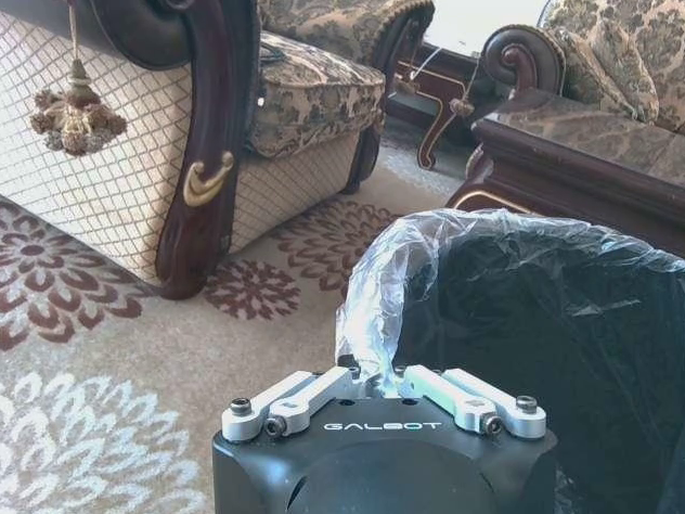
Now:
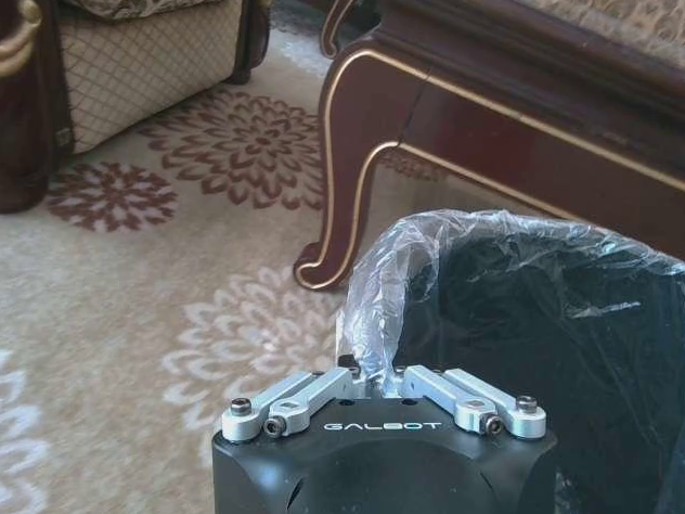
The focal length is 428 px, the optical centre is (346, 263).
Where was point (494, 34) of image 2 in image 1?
[591, 185]
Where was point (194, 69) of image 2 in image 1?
[318, 186]
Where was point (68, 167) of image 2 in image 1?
[220, 264]
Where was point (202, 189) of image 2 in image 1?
[320, 286]
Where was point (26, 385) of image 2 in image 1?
[189, 443]
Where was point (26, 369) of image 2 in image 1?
[189, 429]
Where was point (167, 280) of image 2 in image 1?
[293, 364]
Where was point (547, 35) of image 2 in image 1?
[638, 188]
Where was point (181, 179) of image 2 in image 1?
[304, 276]
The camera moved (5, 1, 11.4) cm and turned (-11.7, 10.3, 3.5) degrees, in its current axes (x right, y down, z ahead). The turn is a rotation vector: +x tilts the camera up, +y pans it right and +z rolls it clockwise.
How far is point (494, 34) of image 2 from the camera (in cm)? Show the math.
Match in image 1: (591, 185)
Lens distortion: small
Without the rotation = (591, 185) rotated by (11.7, -10.3, -3.5) degrees = (501, 88)
Shift in y = 88 − 34 = 54 px
Pixels from centre = 88 − 263 = -175 px
Depth = (focal length × move down − pixels from centre × move ahead) / shift = (428 × 1 − (-175) × 11.4) / 54 = (428 − (-1995)) / 54 = 2423 / 54 = 44.9 cm
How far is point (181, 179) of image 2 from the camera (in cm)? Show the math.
Match in image 1: (304, 276)
Lens distortion: small
Without the rotation = (304, 276) rotated by (11.7, -10.3, -3.5) degrees = (221, 192)
Shift in x = 221 − 181 = 40 px
Pixels from centre = 221 − 346 = -125 px
Depth = (focal length × move right − pixels from centre × move ahead) / shift = (428 × 5 − (-125) × 11.4) / 40 = (2140 − (-1425)) / 40 = 3565 / 40 = 89.1 cm
